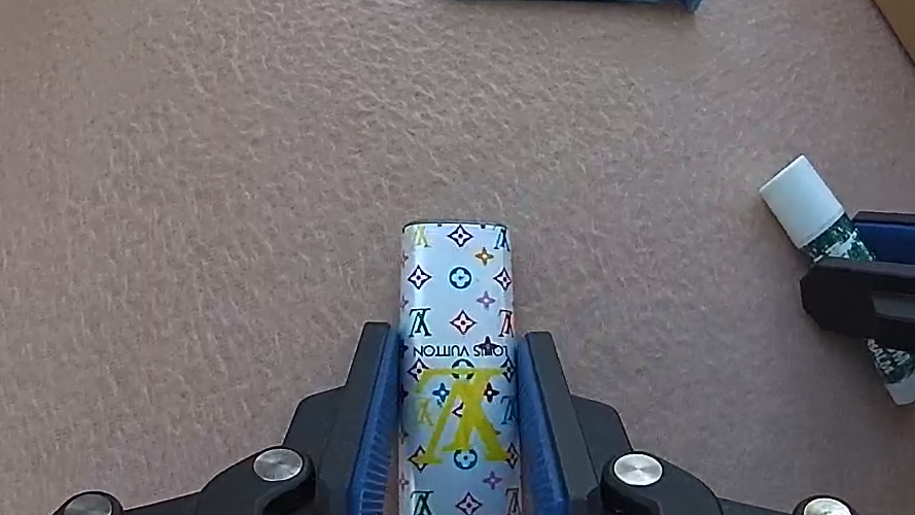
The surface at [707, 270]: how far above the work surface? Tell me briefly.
It's 0.0 centimeters up.
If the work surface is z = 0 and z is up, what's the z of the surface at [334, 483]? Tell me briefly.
It's 4.6 centimeters up.
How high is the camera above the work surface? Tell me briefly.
The camera is at 13.3 centimeters.
